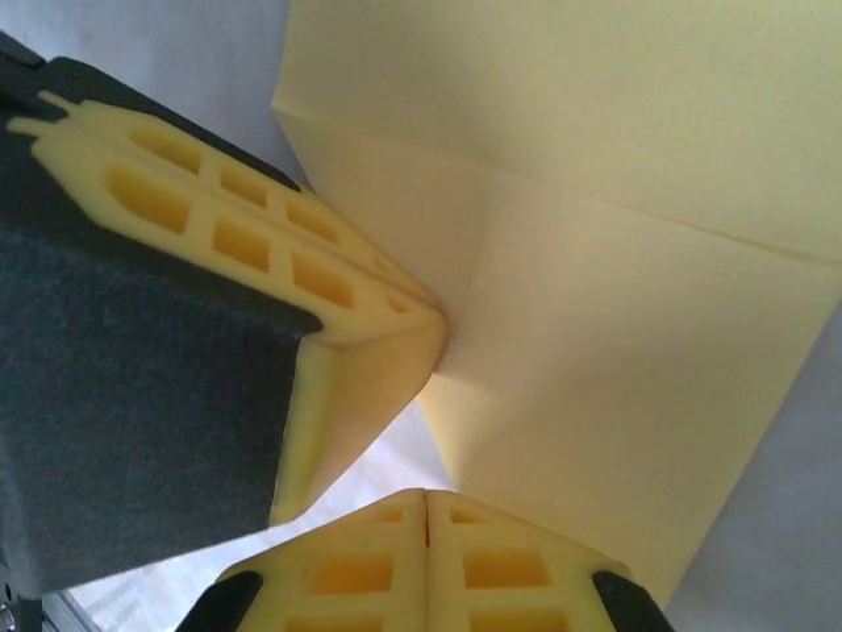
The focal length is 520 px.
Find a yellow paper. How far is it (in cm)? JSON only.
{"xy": [629, 345], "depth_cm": 7.9}
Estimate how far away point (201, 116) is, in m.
0.119
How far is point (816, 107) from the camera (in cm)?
6.2
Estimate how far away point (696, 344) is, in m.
0.074
